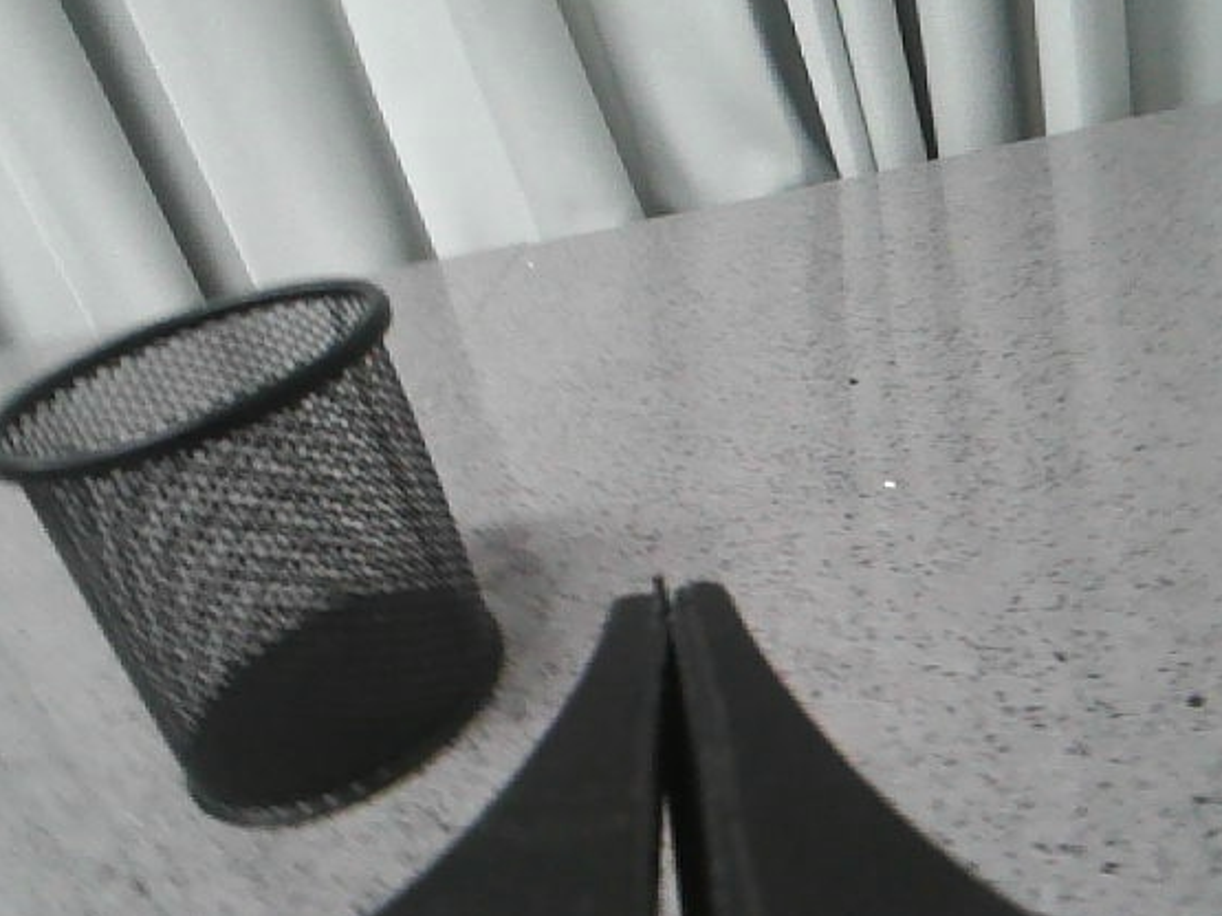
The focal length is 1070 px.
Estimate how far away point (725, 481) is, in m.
0.326
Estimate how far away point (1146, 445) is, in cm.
28.8
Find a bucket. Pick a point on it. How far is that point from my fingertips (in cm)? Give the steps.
Where the fingertips would meet: pixel (679, 670), depth: about 11.7 cm
Bucket: pixel (238, 536), depth: about 21.9 cm
Forward = object depth - fingertip depth = 21.9 - 11.7 = 10.2 cm
Right of the fingertips: about -8.9 cm
Down from the fingertips: about 0.0 cm
Straight-line distance = sqrt(forward^2 + right^2 + down^2) = sqrt(10.2^2 + (-8.9)^2 + 0.0^2) = 13.5 cm
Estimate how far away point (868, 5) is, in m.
0.570
